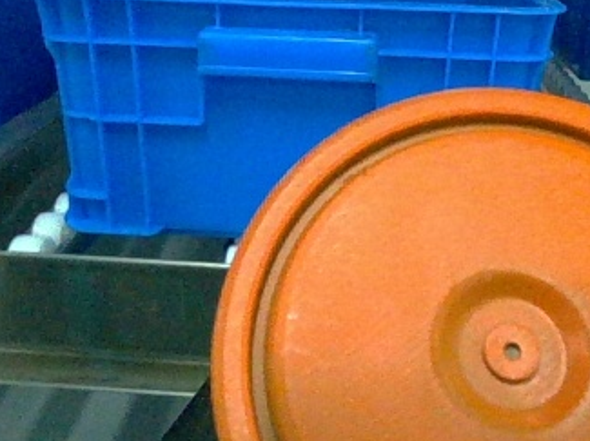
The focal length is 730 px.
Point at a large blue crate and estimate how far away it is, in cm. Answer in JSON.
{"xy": [213, 57], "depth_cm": 42.2}
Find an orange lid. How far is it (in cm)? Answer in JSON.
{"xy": [491, 378], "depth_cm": 6.4}
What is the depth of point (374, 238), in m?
0.065
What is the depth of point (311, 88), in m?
0.439
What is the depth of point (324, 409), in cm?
6.5
